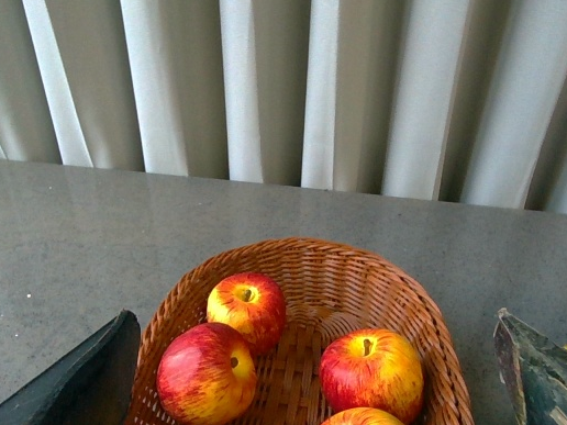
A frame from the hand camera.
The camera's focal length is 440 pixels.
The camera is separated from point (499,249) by 57 centimetres.
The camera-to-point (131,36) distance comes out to 63 centimetres.
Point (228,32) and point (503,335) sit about 60 centimetres from each other.
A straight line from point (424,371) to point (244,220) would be 36 centimetres long.
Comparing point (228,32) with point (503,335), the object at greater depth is point (228,32).
